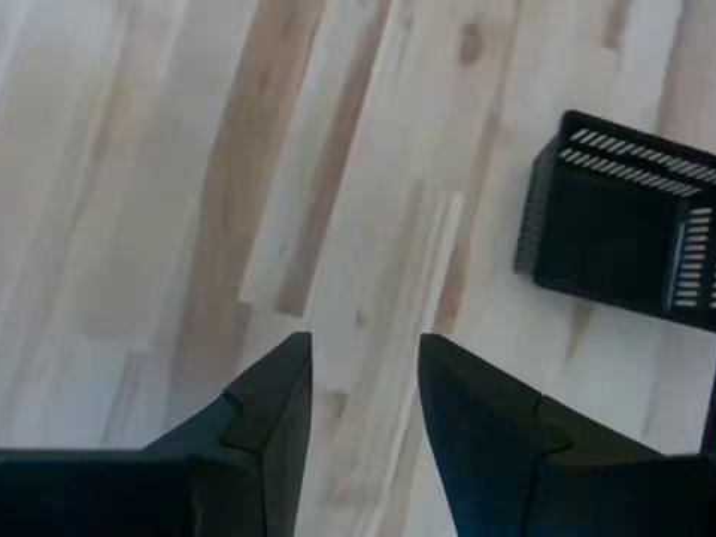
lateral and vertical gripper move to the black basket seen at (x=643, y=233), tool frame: Right 22.6 centimetres, then down 4.0 centimetres
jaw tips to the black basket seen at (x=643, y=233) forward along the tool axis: 25.5 centimetres
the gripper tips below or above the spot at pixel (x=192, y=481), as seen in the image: Above
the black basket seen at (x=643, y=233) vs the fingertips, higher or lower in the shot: Higher
